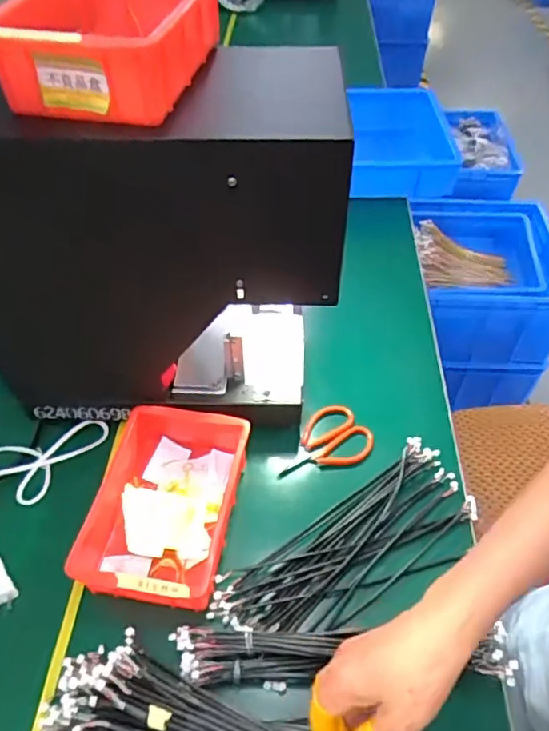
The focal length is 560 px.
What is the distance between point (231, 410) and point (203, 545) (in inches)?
5.69

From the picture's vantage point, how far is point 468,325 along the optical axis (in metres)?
1.337

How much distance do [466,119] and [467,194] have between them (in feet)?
1.340

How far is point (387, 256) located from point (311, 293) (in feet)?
1.820

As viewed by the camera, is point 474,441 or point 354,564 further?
point 474,441

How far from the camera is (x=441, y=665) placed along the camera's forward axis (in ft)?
1.155

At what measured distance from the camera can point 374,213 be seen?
998 millimetres

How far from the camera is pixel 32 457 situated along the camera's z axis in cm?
63.7

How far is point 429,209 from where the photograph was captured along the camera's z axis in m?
1.459

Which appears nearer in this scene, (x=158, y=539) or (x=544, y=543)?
(x=544, y=543)

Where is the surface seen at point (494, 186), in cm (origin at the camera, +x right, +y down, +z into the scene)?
(61.4, -49.8, 157.2)

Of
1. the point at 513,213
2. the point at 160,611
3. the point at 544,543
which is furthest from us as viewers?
the point at 513,213

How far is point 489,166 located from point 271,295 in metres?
1.361

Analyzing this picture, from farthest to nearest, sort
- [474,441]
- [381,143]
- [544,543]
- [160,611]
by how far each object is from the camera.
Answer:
[381,143], [474,441], [160,611], [544,543]

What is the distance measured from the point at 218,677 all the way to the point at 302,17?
5.962 feet

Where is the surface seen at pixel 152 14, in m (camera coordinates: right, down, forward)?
(-0.113, -0.324, 0.521)

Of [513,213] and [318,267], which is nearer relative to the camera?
[318,267]

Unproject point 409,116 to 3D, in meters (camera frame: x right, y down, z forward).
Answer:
(0.292, -0.539, 1.221)

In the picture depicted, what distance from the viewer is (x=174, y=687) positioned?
0.460 metres

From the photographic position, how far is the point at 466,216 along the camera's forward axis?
1.487 metres

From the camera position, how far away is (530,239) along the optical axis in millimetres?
1491

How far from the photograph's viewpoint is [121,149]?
40.2cm

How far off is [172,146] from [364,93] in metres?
0.824
